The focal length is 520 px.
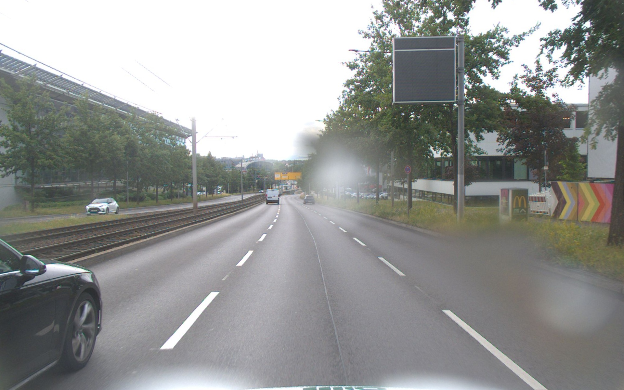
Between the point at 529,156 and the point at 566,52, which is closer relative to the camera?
the point at 566,52

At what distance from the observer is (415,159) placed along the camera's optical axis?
3471cm

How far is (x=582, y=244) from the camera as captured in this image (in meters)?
11.9

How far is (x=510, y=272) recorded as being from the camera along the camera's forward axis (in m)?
10.7

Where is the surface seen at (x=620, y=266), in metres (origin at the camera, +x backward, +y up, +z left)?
(-9.31, -1.26, -5.39)

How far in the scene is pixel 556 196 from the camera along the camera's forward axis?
24.9 meters

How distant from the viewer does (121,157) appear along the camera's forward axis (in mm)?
61933

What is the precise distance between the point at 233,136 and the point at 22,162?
18988 millimetres

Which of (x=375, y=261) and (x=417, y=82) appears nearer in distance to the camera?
(x=375, y=261)

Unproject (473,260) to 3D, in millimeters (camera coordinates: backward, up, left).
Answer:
(-12557, -1561, -3745)

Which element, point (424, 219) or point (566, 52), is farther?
point (424, 219)

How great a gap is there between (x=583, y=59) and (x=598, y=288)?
4768mm

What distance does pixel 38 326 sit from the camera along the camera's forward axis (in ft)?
12.1

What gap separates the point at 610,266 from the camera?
9533mm

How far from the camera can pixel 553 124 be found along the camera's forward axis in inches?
1304

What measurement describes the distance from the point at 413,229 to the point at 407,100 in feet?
19.6

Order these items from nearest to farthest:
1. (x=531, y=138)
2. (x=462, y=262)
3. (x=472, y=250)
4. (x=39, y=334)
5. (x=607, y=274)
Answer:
(x=39, y=334) → (x=607, y=274) → (x=462, y=262) → (x=472, y=250) → (x=531, y=138)

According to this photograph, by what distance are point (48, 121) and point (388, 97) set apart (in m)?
35.5

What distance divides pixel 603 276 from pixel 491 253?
4.78 m

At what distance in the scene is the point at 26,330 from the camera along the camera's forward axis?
3.51 m

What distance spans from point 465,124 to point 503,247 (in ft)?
31.5

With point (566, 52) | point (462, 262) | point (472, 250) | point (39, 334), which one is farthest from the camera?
point (472, 250)

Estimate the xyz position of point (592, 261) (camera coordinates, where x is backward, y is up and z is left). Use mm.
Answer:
(-10110, -1272, -5314)
